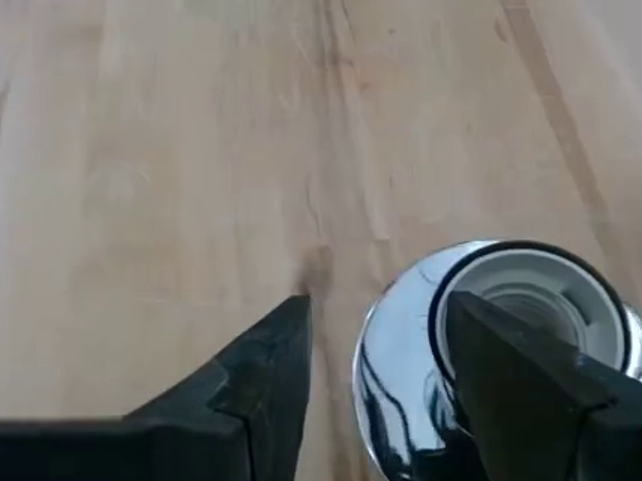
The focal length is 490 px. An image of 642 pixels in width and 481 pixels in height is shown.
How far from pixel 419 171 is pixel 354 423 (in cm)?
11.1

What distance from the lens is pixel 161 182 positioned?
0.219 metres

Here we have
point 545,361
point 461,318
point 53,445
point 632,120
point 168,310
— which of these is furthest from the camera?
point 632,120

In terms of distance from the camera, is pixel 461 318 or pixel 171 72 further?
pixel 171 72

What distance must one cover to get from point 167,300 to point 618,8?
28.2cm

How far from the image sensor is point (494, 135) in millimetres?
227

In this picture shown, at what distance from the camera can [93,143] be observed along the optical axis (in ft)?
0.754

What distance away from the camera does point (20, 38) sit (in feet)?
0.861

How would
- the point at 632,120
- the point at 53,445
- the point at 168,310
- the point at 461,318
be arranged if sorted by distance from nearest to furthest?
the point at 53,445 < the point at 461,318 < the point at 168,310 < the point at 632,120

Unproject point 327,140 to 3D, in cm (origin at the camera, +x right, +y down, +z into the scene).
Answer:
(0.3, -4.7, 22.8)

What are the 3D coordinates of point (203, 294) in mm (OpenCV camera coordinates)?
(-46, 21, 195)

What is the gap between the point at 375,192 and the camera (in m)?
0.215

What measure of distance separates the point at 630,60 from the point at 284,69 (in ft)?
0.588

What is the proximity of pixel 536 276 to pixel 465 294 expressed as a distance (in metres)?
0.028

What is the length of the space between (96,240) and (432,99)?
167 mm

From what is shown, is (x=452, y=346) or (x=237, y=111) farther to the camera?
(x=237, y=111)

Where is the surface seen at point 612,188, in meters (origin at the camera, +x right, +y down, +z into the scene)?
(0.130, -0.023, 0.213)

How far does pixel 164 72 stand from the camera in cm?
24.9

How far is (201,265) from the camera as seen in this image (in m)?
0.201

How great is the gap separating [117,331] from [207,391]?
140 mm

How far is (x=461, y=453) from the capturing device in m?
0.108

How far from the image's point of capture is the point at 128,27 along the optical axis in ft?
0.866

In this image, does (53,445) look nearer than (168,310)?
Yes
